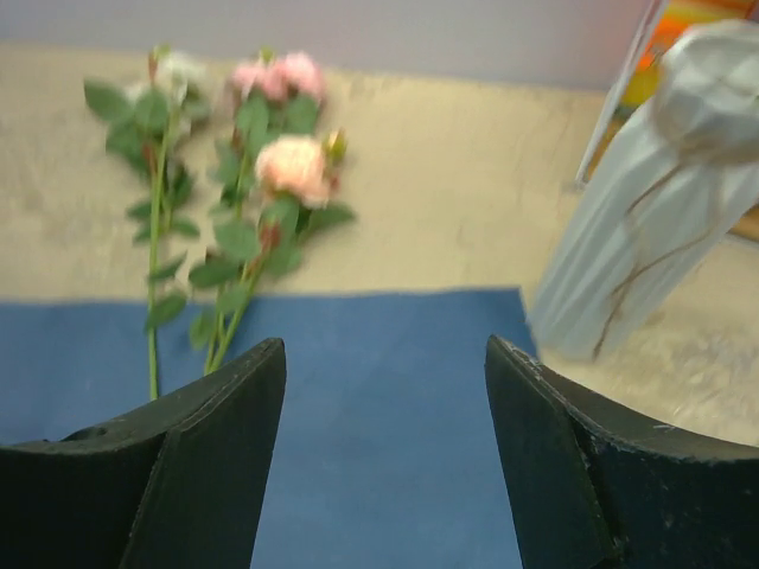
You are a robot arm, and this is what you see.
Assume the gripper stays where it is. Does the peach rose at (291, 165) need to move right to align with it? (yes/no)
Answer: Yes
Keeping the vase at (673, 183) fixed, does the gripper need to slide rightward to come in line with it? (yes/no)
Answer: Yes
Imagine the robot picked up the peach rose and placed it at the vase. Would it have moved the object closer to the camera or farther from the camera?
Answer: Closer
